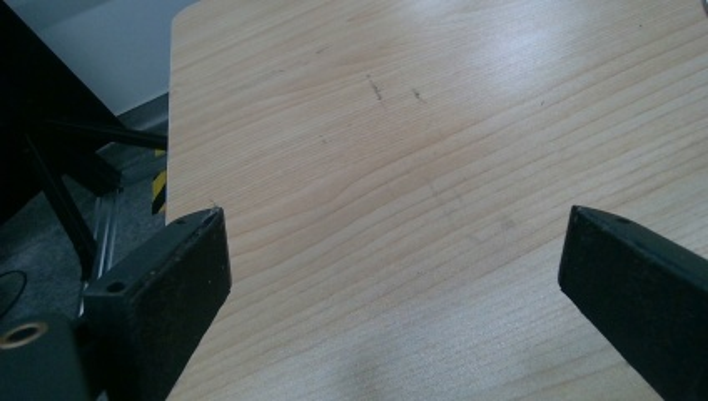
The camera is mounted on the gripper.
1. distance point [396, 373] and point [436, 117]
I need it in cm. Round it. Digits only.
14
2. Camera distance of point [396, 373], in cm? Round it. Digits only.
14
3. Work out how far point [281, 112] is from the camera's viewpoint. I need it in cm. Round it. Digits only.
25
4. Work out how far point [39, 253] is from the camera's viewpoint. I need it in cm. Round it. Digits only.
114
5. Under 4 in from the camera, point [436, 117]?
no
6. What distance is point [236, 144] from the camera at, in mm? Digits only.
242
